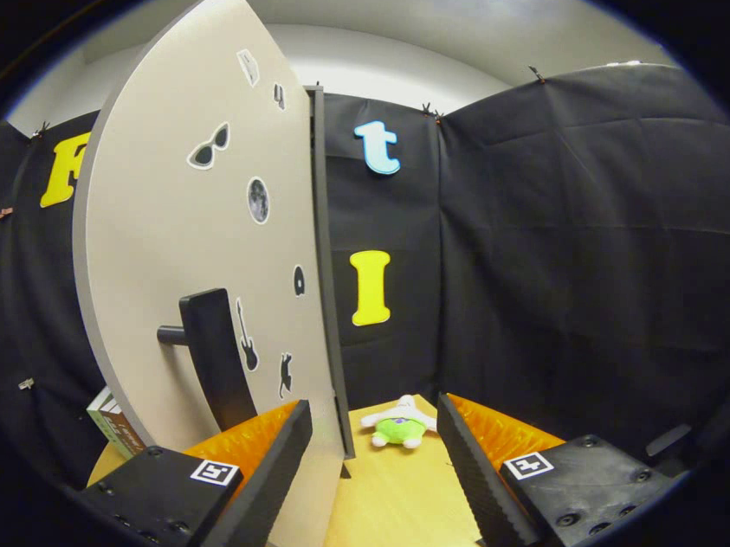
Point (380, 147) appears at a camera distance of 102.8 cm.
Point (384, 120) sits 103.7 cm from the camera.
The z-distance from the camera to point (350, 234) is 103.9 cm.
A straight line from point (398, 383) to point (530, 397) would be 59.3 cm long.
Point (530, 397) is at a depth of 81.1 cm.
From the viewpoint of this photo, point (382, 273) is 110.4 cm away.
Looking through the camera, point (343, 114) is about 96.4 cm away.
